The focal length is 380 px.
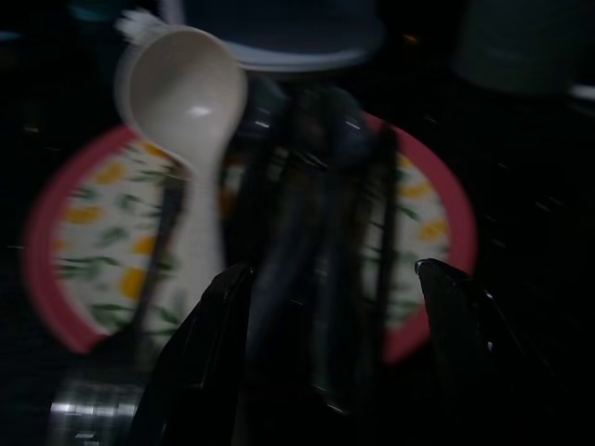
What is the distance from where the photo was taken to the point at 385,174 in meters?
0.232

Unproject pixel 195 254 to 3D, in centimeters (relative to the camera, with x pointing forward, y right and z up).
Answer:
(18.7, -5.2, -1.6)

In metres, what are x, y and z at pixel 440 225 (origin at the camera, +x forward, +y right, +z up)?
(0.209, 0.076, -0.002)

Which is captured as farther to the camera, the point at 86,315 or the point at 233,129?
the point at 233,129

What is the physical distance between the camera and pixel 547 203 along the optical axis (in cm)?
23.8

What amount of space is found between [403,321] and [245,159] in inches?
5.01

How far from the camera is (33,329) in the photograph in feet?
0.537

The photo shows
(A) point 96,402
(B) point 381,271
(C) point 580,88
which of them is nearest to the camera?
(A) point 96,402

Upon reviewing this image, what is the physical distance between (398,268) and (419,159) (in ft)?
0.293

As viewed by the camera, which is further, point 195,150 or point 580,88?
point 580,88

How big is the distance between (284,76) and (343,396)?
27.7 cm

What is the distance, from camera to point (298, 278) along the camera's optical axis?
0.176m

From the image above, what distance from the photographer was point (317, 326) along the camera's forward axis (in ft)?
0.531

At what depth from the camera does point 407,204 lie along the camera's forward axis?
0.218m

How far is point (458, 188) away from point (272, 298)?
0.449 ft

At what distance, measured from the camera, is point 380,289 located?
0.179 meters

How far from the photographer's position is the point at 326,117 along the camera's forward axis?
0.237 meters

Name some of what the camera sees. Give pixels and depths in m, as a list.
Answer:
- white spoon (191, 120): 0.229 m
- pink-rimmed flowered plate (85, 223): 0.201 m
